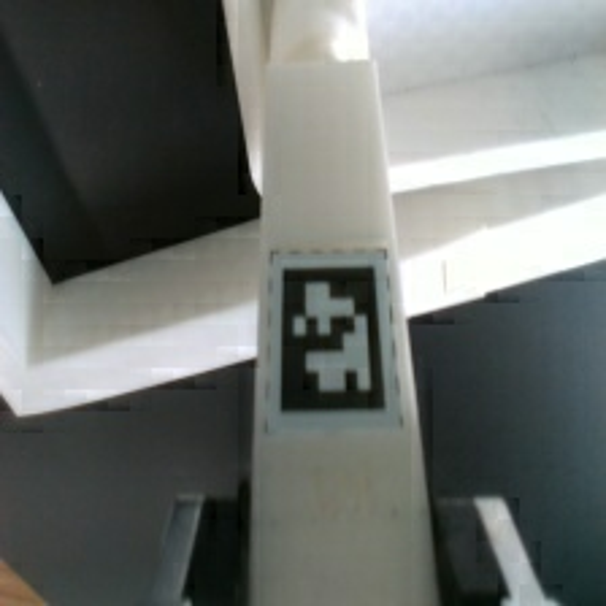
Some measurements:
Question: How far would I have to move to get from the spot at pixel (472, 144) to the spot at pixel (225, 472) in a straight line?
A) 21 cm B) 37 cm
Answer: A

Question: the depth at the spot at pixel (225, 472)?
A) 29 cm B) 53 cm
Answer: A

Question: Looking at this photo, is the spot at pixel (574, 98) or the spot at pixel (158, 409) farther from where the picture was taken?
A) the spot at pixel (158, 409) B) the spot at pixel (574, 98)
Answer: A

